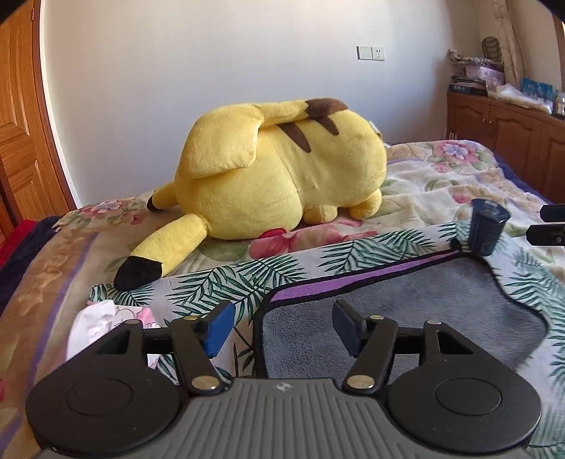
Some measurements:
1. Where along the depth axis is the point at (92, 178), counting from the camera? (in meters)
I'd estimate 1.243m.
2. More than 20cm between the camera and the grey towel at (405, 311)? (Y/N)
Y
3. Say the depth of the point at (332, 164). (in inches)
16.4in from the camera.
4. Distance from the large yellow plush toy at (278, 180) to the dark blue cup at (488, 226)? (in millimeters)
Just about 323mm.
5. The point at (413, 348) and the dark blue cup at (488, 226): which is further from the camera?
The dark blue cup at (488, 226) sits farther back.
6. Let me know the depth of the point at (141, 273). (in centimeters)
It's roughly 31.9cm from the lens.
